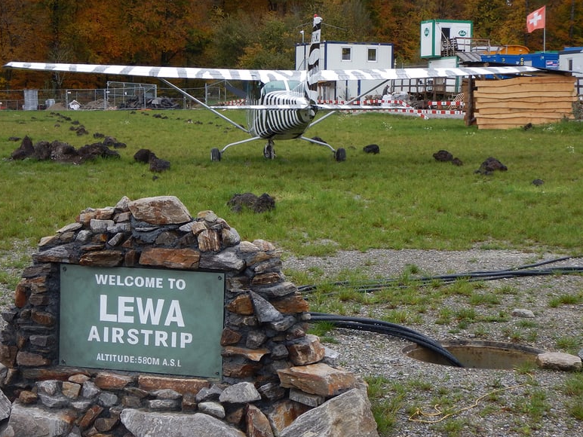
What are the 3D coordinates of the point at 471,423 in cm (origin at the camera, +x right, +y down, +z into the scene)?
(115, 132, 492)

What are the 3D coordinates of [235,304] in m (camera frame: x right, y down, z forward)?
(-0.35, 0.54, 4.72)

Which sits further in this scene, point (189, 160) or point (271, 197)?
point (189, 160)

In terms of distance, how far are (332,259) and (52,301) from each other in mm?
5266

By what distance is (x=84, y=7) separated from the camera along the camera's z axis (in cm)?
6633

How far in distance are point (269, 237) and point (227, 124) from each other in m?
25.5

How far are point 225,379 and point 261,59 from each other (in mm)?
61263

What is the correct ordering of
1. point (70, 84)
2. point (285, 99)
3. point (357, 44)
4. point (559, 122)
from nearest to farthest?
point (285, 99) < point (559, 122) < point (357, 44) < point (70, 84)

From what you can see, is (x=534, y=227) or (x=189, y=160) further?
(x=189, y=160)

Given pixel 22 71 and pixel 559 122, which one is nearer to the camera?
pixel 559 122

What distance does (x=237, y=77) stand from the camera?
21.8m

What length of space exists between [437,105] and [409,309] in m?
37.1

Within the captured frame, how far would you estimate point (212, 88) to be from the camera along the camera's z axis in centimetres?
6052

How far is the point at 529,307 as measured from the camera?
7799 millimetres

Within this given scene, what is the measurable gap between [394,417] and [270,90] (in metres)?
16.8

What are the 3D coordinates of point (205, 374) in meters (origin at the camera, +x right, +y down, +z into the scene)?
(-0.54, 0.98, 4.78)

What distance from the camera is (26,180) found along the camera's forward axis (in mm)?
15592

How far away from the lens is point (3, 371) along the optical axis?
4.97m

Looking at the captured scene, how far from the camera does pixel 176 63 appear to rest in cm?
7454

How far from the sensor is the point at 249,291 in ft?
15.5

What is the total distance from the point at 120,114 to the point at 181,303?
4194 centimetres

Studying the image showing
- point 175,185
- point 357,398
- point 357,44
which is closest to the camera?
point 357,398

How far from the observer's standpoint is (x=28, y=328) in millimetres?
4917
